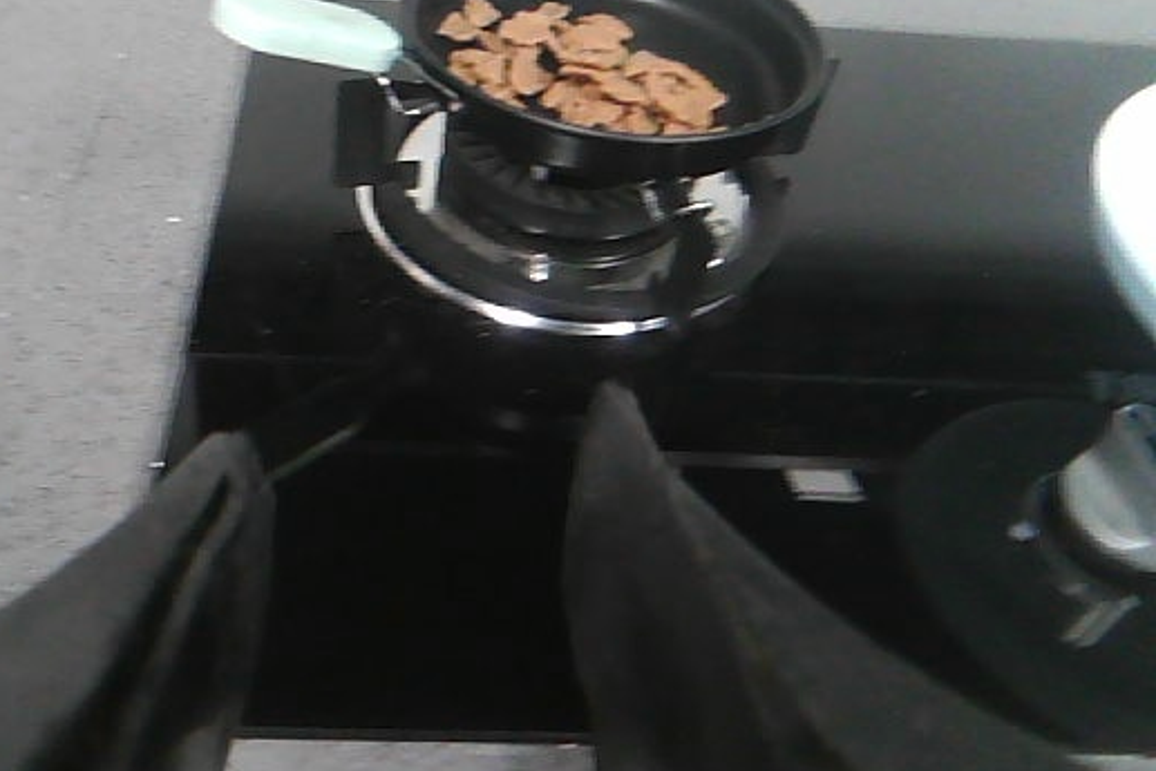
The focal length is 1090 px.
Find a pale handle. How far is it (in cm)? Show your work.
Pixel: (273, 23)
Edges: (213, 9), (399, 49)
Apparent size = √((399 − 213)² + (49 − 9)²) = 190 px
True size ≈ 6.2 cm
Distance = focal length × true size / apparent size = 1090 × 6.2 / 190 = 35.6 cm
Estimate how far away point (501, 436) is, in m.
0.378
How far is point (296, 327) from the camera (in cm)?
41.0
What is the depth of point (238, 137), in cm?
50.0
